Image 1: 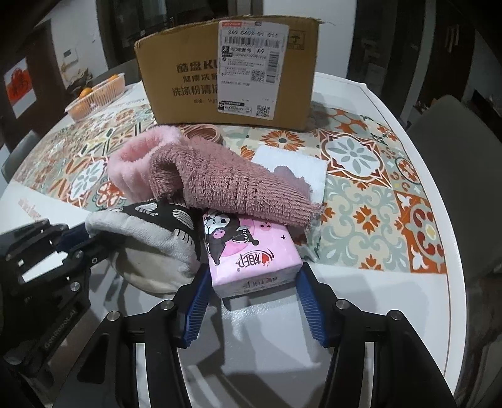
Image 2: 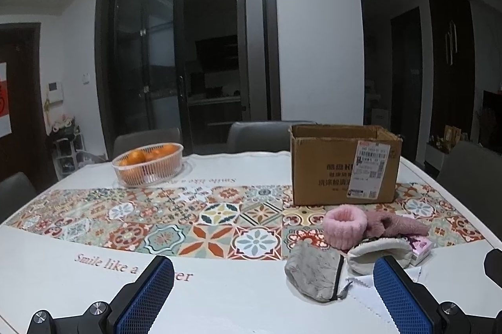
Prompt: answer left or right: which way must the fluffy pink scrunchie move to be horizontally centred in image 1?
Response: Right

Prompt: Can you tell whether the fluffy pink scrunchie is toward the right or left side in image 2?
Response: Right

